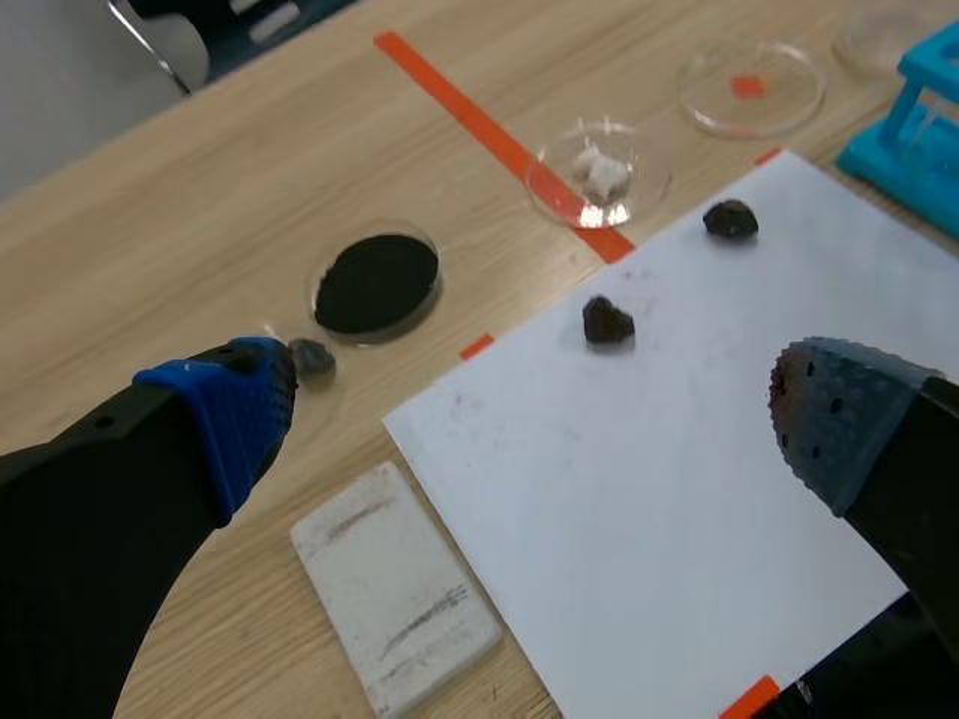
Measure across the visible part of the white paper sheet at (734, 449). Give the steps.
Physical span ≈ 21.2 cm
Edges: (613, 266), (855, 630)
Span in the image = √((855 - 613)² + (630 - 266)²) = 437 px
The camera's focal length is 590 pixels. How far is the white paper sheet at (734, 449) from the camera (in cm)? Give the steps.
Distance from the camera = focal length × physical span / span in the image = 590 × 21.2 / 437 = 28.6 cm
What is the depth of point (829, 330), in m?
0.301
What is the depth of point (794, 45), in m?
0.406
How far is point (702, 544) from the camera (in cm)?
26.4
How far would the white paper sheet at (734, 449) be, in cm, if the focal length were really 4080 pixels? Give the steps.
Distance from the camera = focal length × physical span / span in the image = 4080 × 21.2 / 437 = 197.9 cm
